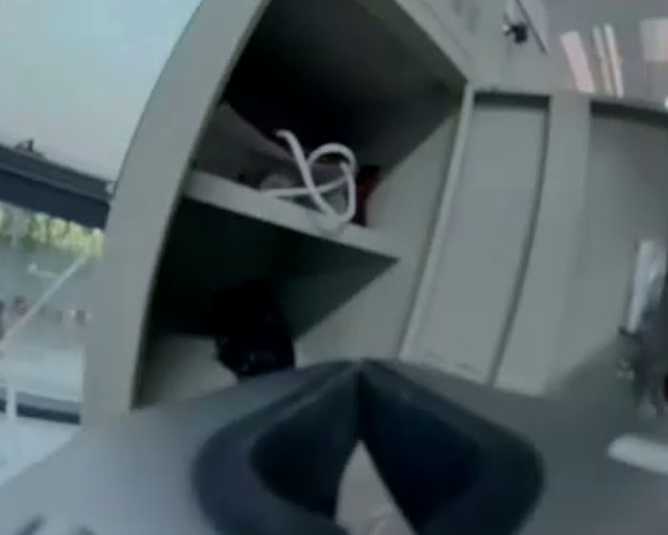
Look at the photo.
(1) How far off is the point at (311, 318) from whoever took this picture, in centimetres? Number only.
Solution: 46.8
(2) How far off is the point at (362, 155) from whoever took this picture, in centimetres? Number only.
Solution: 41.8
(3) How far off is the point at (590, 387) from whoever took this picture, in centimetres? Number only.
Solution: 20.5
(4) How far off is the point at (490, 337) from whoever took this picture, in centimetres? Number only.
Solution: 25.9
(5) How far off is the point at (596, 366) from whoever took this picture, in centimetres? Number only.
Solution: 20.4
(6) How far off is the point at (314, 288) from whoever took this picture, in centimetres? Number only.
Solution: 47.1
